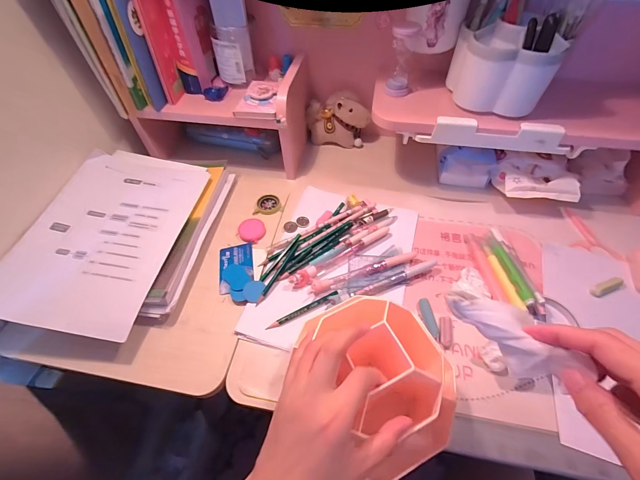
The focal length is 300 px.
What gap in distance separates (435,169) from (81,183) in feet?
2.100

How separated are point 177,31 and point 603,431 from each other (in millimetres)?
673

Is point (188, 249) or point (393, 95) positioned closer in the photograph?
point (188, 249)

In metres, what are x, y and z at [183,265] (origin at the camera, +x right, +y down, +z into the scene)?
(-0.204, 0.038, 0.443)

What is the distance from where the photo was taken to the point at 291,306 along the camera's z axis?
0.434 metres

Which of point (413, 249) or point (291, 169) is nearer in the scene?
point (413, 249)

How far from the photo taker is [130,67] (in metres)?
0.482

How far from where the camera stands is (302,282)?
44.1 cm

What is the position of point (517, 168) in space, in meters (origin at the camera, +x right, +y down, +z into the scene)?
(0.348, -0.126, 0.521)

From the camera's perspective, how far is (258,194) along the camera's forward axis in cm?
58.5

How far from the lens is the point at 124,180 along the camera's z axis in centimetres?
51.1

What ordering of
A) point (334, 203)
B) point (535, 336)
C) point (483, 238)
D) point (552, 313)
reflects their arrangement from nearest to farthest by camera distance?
point (535, 336), point (552, 313), point (483, 238), point (334, 203)

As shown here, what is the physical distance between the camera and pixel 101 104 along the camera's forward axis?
1.750 ft

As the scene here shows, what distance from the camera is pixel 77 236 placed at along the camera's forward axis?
445 mm

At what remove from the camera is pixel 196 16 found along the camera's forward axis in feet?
1.617

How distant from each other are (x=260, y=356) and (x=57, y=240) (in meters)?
0.353

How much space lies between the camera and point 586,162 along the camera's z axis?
1.765ft

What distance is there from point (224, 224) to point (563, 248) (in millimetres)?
569

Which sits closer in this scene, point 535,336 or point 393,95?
point 535,336

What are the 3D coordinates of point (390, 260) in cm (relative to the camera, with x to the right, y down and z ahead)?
(10.9, 3.2, 45.5)

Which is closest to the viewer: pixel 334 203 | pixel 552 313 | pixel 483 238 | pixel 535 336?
pixel 535 336

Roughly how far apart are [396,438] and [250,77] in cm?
61.3

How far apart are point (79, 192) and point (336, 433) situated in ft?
1.759
